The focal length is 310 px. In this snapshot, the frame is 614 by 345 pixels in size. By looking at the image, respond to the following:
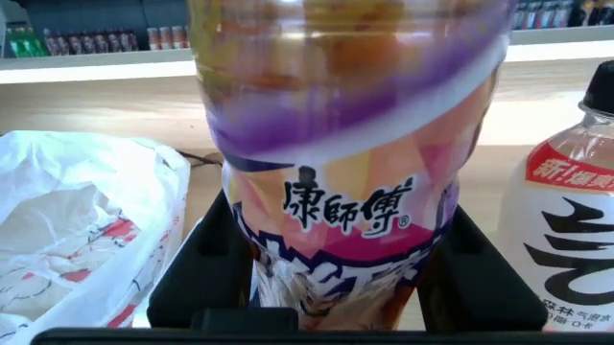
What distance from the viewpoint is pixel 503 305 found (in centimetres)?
6.8

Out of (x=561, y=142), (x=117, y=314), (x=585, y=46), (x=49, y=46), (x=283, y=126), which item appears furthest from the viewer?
(x=49, y=46)

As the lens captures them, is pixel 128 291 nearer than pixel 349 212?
No

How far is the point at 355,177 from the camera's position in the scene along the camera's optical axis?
6.3 cm

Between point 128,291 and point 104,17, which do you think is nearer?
point 128,291

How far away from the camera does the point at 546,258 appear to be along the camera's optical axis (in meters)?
0.145

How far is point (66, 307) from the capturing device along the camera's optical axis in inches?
10.19

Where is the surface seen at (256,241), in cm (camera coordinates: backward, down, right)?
(-7.9, 1.7, -1.2)

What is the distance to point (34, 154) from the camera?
1.291ft

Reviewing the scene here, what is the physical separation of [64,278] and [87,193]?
0.138m

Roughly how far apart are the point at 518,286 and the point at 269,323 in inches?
2.24

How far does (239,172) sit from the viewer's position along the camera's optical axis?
2.77 inches

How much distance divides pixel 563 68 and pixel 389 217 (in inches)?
20.65

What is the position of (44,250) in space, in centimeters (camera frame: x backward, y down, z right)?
(-37.6, 9.0, -31.1)

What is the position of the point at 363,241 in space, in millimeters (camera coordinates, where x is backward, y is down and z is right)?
(-71, 15, 13)

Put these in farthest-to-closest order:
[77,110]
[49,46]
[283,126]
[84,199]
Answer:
[49,46] > [77,110] > [84,199] > [283,126]

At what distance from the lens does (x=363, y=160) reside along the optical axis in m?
0.061

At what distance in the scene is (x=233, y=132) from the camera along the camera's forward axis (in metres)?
0.065

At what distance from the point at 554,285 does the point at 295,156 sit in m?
0.155

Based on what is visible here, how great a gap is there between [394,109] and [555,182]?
0.125 meters

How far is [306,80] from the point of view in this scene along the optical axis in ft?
0.179

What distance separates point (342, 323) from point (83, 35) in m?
2.079

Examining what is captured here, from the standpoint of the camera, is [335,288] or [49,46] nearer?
[335,288]
